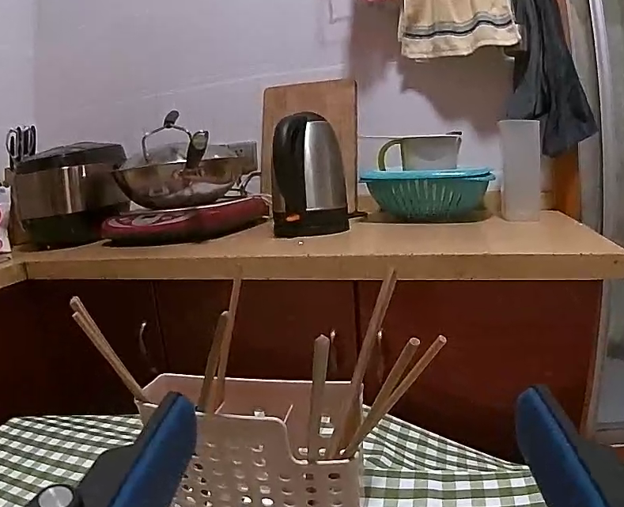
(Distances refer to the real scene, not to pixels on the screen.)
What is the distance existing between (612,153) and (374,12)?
29.72 inches

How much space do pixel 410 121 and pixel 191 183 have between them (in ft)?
1.883

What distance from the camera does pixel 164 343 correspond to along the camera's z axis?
2.789 feet

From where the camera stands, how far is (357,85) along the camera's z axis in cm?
122.2

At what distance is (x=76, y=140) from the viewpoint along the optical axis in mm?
1513

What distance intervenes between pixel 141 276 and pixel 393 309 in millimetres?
437

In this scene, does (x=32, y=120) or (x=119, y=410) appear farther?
(x=32, y=120)

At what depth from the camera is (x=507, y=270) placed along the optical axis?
0.636m

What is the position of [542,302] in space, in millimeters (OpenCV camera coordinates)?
(335, 70, 648)

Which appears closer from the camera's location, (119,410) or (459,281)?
(459,281)

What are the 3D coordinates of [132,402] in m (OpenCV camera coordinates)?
(-0.370, 0.298, 0.907)

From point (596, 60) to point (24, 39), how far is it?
1.908 meters

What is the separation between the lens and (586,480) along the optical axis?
0.246 ft

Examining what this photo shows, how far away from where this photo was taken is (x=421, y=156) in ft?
3.348

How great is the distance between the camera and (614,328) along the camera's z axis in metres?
1.366

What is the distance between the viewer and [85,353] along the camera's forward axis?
3.023 feet

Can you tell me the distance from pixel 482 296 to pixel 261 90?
0.901 metres

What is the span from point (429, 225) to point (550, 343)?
377mm

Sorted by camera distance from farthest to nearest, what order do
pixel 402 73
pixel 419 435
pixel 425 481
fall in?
pixel 402 73 > pixel 419 435 > pixel 425 481

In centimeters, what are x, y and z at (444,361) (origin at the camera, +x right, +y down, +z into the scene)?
(20.1, 16.4, 70.8)

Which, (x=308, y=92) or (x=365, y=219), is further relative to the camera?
(x=308, y=92)

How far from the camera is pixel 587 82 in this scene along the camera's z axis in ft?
3.680

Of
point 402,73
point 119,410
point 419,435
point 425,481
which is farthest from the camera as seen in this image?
point 402,73
